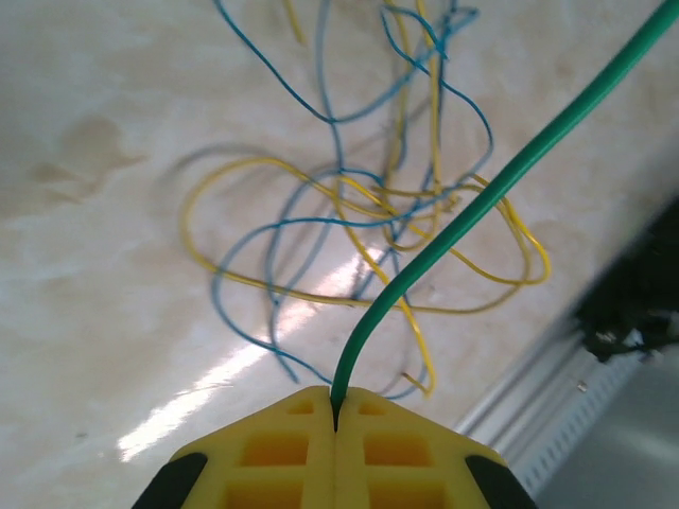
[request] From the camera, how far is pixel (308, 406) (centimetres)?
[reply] Around 8.2 centimetres
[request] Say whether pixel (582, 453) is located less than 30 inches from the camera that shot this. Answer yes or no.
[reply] Yes
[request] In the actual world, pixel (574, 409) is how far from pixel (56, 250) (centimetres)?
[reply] Around 42.1 centimetres
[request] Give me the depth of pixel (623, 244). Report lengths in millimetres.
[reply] Around 385 millimetres
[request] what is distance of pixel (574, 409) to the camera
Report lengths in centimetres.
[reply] Around 38.0 centimetres
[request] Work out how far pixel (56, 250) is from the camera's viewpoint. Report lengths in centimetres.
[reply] Around 17.8 centimetres
